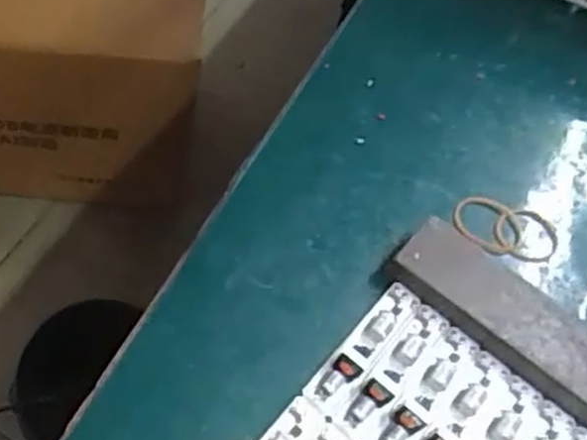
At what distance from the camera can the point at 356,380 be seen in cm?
31.3

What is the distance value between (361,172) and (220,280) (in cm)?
10.0

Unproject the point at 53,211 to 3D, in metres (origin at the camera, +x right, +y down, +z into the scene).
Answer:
(-0.377, -0.011, 1.071)

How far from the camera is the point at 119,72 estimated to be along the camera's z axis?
0.86 meters

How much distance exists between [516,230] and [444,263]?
0.05 metres

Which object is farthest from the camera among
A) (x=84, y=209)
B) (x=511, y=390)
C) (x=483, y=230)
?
(x=84, y=209)

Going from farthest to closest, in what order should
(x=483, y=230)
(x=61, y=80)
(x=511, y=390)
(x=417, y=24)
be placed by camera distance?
1. (x=61, y=80)
2. (x=417, y=24)
3. (x=483, y=230)
4. (x=511, y=390)

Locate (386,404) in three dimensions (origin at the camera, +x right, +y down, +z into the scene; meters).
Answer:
(0.034, 0.073, 0.311)

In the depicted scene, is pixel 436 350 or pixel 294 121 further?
pixel 294 121

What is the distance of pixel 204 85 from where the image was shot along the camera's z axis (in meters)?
1.24

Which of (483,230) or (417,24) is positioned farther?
(417,24)

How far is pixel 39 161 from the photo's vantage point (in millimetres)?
1016

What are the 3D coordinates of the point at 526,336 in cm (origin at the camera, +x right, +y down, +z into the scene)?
(9.3, 4.7, 33.3)

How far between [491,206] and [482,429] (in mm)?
115

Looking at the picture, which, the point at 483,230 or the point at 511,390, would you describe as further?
the point at 483,230

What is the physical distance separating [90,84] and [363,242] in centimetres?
62.6

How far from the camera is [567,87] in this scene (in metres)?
0.44

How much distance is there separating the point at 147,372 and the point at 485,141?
221mm

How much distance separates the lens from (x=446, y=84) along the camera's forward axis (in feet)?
1.39

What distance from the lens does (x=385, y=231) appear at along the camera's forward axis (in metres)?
0.36

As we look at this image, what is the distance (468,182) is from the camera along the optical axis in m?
0.39

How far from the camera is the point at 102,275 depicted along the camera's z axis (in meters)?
1.08

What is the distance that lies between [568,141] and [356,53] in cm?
11.9
